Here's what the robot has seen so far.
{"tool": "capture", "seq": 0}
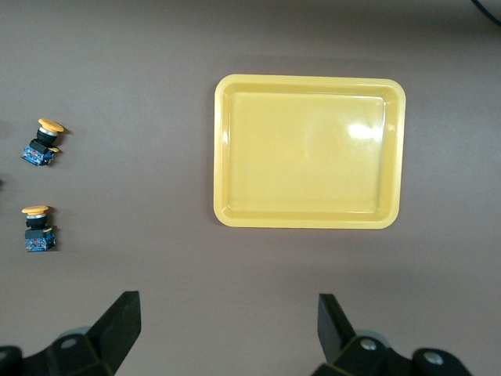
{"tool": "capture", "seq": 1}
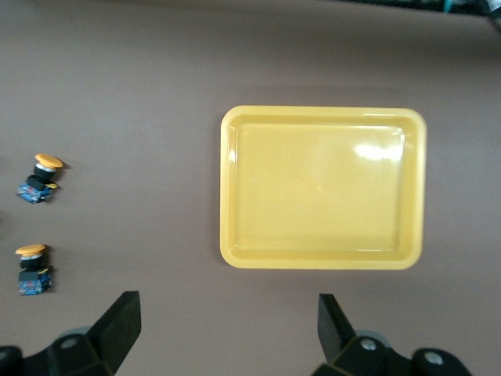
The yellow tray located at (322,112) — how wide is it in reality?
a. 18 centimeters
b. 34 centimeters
b
